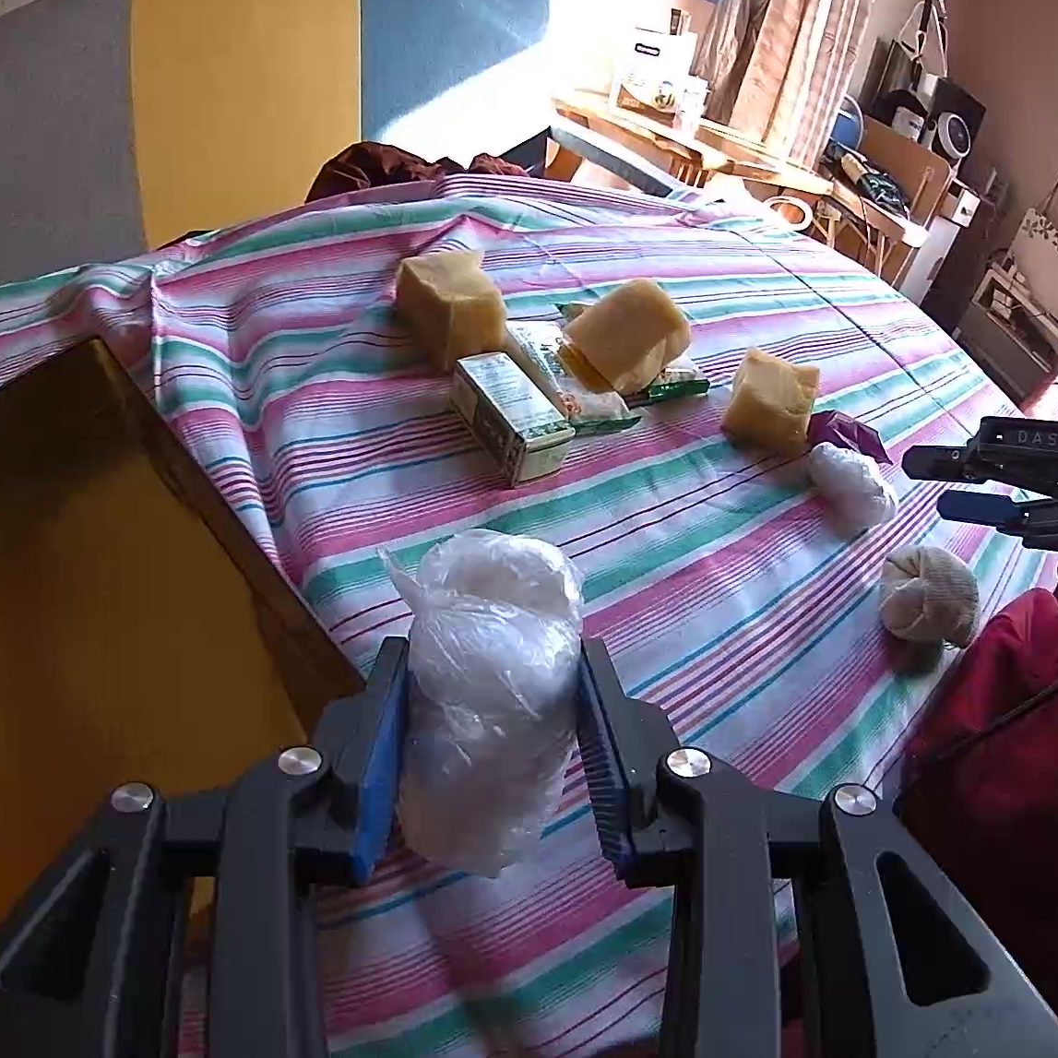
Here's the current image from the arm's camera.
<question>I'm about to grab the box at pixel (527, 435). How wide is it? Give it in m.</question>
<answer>About 0.040 m</answer>
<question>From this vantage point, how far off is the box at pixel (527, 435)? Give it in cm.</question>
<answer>About 26.6 cm</answer>
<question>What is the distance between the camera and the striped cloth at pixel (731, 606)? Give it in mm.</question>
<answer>About 256 mm</answer>
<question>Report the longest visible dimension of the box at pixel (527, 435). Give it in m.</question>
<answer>About 0.078 m</answer>
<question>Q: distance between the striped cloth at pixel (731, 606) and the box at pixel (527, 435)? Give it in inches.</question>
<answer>About 5.1 in</answer>
